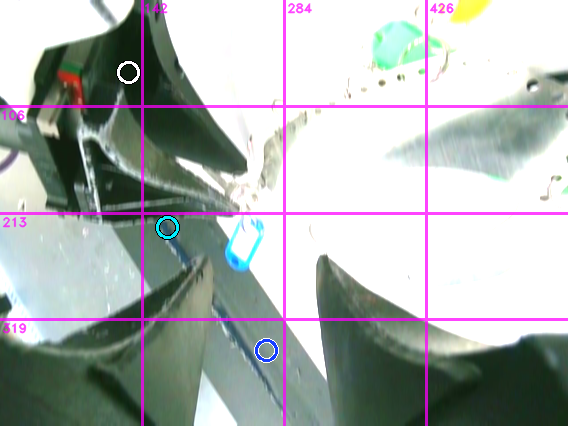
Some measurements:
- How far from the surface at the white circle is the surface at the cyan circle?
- 7.0 inches
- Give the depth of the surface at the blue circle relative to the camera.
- 11.9 inches
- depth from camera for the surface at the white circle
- 6.8 inches
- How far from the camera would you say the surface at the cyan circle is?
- 12.9 inches
